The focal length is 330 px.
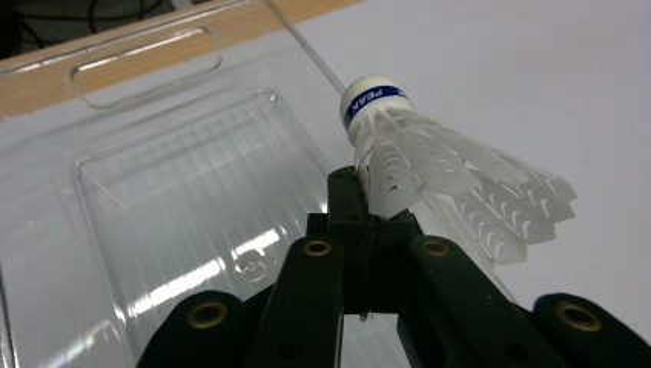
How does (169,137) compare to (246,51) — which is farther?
(246,51)

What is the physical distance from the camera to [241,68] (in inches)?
10.77

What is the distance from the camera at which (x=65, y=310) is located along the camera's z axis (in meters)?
0.18

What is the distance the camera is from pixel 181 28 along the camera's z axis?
0.31 metres

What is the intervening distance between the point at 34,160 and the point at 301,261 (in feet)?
0.81

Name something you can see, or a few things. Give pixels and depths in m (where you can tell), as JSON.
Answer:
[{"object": "light tray", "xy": [154, 192], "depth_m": 0.217}, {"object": "white shuttlecock", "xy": [430, 172]}]

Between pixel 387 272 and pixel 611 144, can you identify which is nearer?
pixel 387 272

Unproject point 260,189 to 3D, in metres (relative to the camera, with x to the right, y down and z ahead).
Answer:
(-0.044, 0.003, 0.222)

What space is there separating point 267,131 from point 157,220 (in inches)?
3.77

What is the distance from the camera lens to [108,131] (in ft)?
0.78

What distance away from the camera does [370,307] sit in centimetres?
8.4

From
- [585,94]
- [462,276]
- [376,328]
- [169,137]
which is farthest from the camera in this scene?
[585,94]

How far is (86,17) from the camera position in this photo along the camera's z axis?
127.3 centimetres

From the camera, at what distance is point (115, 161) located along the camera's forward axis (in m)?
0.23

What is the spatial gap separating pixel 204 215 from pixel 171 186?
1.28 inches

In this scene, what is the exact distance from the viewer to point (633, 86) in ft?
0.95

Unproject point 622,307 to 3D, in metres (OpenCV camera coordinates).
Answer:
(0.179, 0.074, 0.200)

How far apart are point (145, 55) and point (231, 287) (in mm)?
213
